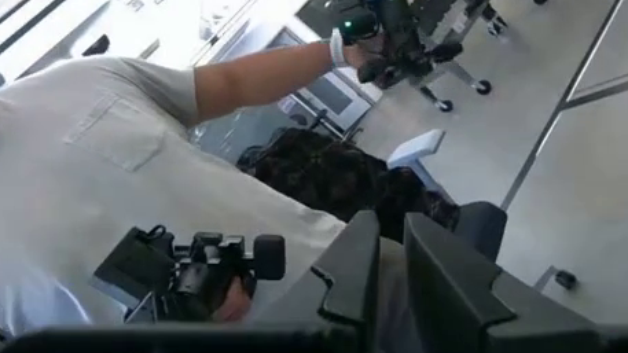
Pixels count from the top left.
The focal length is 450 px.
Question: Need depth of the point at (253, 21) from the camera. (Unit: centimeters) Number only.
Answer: 461.7

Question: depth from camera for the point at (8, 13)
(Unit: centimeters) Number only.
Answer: 291.3

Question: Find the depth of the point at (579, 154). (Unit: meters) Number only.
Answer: 1.968

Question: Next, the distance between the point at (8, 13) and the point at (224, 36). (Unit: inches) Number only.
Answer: 80.3

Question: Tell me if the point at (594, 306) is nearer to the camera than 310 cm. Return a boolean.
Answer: True

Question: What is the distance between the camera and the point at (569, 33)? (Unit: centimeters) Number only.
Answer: 293.2

